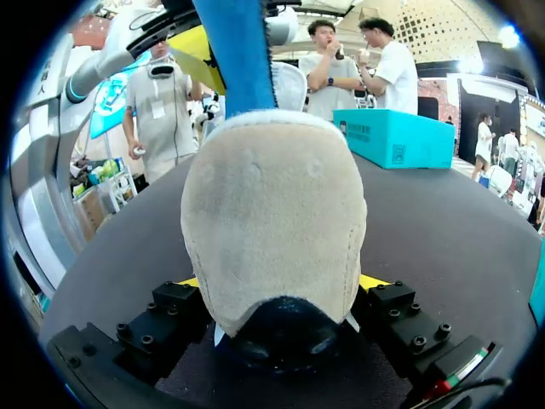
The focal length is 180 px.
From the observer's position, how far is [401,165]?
0.361 meters

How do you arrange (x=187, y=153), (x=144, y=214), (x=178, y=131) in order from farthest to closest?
1. (x=187, y=153)
2. (x=178, y=131)
3. (x=144, y=214)

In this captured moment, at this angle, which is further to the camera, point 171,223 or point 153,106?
point 153,106

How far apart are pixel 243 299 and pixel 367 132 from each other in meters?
0.483

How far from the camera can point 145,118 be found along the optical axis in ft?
2.203

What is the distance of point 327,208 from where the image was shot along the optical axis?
0.184 feet

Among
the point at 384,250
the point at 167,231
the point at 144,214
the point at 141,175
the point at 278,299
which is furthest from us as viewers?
the point at 141,175

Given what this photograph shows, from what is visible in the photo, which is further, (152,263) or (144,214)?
(144,214)

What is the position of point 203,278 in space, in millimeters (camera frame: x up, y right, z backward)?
(-26, -31, -60)

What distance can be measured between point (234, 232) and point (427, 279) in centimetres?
16.2

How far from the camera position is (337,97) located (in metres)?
0.939

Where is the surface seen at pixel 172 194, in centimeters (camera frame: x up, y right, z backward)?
(3.2, -24.4, -33.5)

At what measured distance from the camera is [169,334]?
1.73 inches

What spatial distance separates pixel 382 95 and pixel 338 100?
0.293 metres

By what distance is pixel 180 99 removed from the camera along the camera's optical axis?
797 mm

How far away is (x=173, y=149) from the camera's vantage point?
2.807 ft

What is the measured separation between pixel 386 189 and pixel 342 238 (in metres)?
0.264

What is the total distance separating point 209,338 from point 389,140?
0.444m

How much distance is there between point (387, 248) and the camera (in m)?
0.156

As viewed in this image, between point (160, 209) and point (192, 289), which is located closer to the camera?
point (192, 289)

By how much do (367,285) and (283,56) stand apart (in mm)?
7827

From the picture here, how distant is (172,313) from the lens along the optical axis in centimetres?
5.6

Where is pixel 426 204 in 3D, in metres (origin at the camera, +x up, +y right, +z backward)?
(0.007, 0.221, -0.215)
